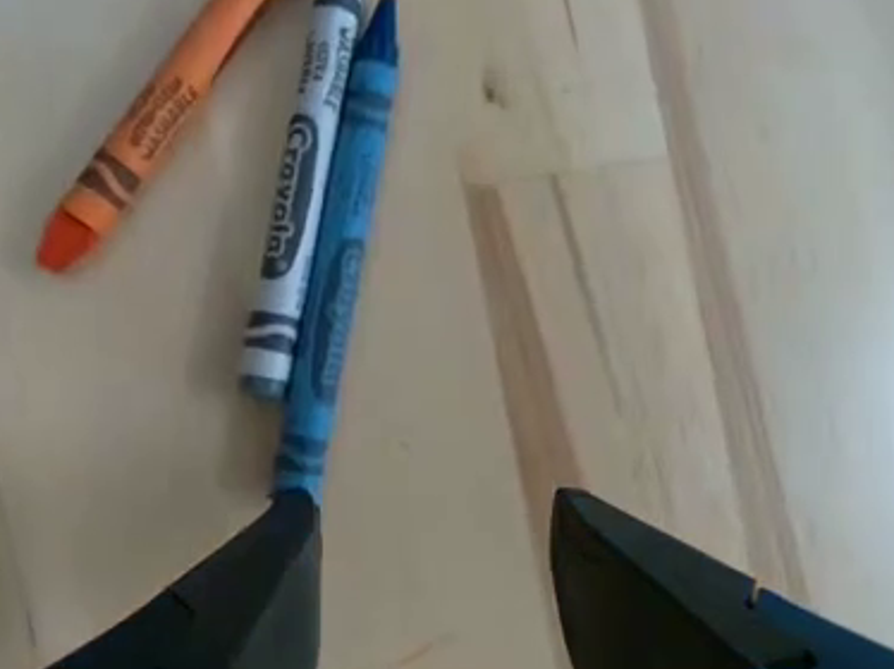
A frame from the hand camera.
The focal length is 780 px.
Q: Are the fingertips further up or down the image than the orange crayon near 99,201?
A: In the image, the fingertips appear further down.
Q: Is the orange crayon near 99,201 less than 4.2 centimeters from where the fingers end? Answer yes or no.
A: No.
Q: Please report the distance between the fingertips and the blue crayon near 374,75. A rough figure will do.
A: Around 8 centimeters to the blue crayon near 374,75.
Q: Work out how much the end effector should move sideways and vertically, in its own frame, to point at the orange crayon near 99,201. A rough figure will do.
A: The gripper should go 6 centimeters left and 4 centimeters up.
